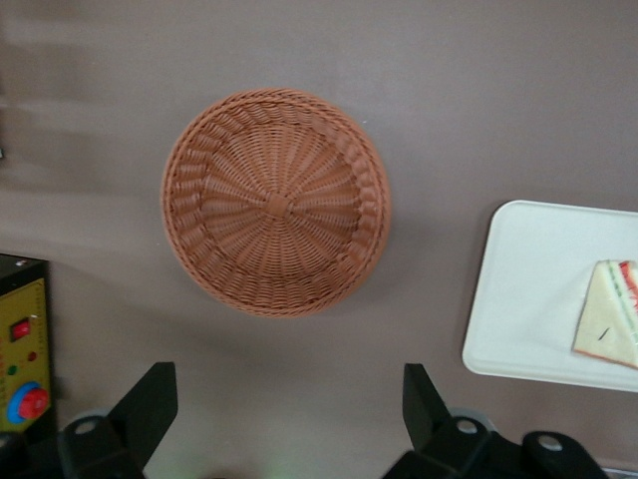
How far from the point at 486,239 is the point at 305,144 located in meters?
0.28

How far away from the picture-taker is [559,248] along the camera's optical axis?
0.53 m

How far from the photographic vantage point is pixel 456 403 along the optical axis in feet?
1.99

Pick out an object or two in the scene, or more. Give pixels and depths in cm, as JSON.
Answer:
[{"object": "basket", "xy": [276, 199], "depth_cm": 52.7}, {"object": "tray", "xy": [518, 299], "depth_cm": 55.5}]

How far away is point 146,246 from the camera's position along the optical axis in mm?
570

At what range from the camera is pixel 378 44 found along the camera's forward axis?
48.2cm

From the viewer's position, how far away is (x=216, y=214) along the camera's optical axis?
0.54 metres

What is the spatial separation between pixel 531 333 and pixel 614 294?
0.402 ft

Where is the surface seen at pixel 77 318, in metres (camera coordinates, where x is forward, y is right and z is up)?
(0.609, -0.387, -0.117)

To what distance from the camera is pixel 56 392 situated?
25.45 inches

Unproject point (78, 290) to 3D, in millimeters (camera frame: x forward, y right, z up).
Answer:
(596, -378, -72)

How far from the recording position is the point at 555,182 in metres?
0.51

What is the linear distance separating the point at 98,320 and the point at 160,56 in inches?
16.02

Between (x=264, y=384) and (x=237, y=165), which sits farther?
(x=264, y=384)

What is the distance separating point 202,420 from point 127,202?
37.6 centimetres

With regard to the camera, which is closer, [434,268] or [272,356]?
[434,268]

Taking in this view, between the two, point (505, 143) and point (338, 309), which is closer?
point (505, 143)

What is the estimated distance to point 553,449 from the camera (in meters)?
0.09
